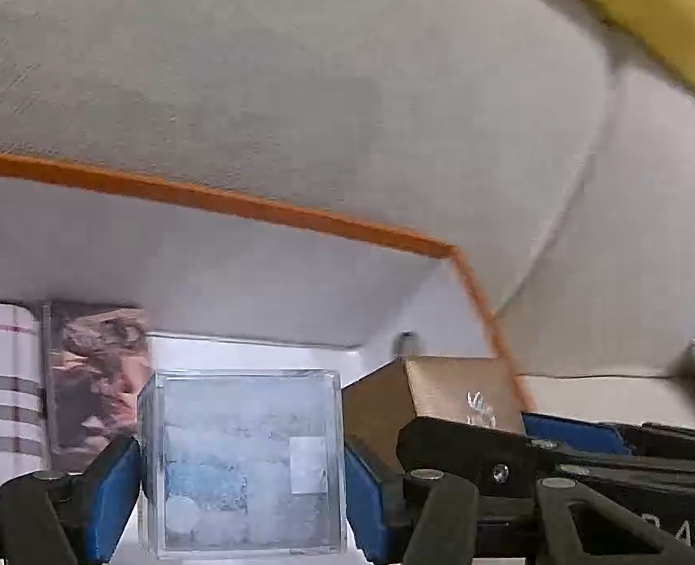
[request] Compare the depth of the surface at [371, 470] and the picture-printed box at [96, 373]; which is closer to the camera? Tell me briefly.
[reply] The surface at [371, 470].
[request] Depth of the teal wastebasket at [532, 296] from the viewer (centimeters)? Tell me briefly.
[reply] There isn't a teal wastebasket in this view.
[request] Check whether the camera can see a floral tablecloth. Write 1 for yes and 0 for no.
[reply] 0
